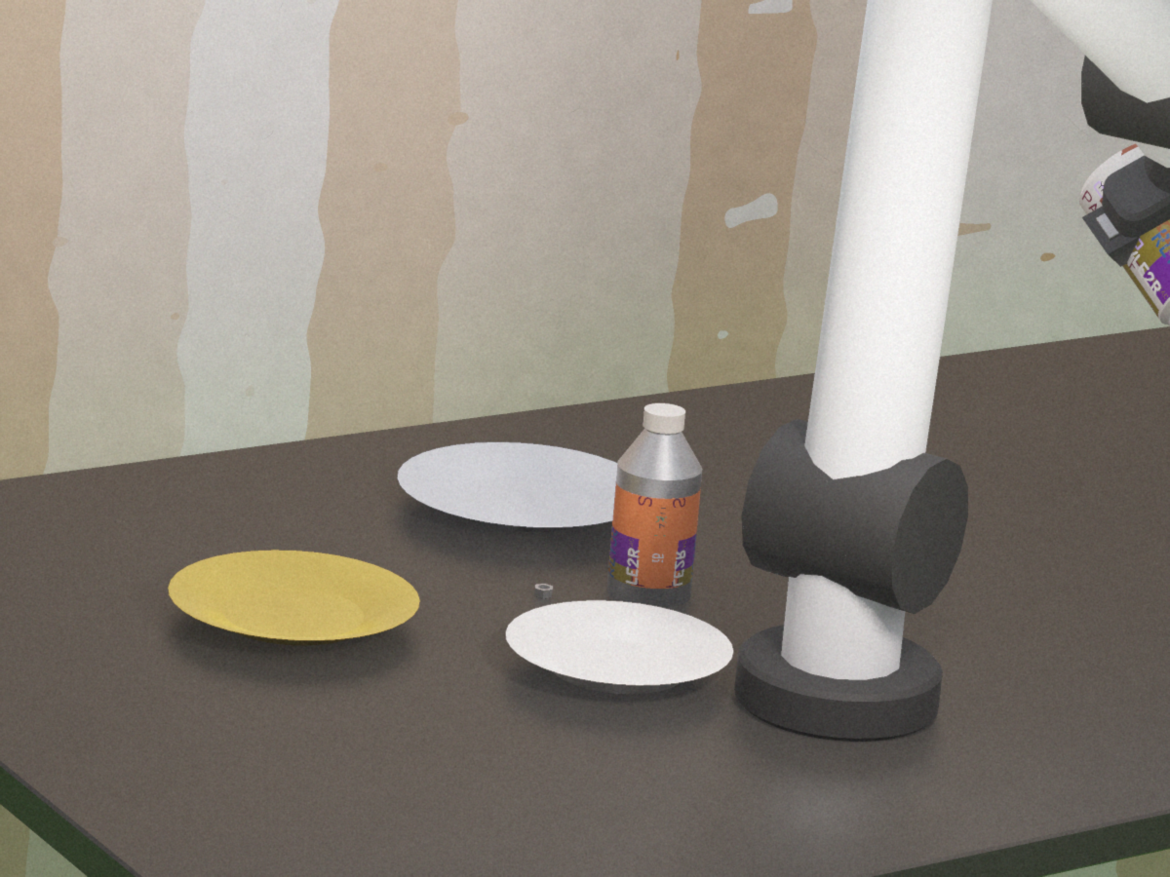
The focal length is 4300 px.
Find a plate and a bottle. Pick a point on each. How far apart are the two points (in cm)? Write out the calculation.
Plate: pixel (619, 645), depth ≈ 306.2 cm
Bottle: pixel (655, 514), depth ≈ 312.8 cm
Difference in the image plane ≈ 9.6 cm
Depth difference = 312.8 - 306.2 = 6.6 cm
Total distance = √(difference in the image plane² + depth difference²) = √(9.6² + 6.6²) = 11.6 cm
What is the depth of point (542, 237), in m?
3.686
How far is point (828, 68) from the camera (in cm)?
380.4
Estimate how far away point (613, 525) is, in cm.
315.7
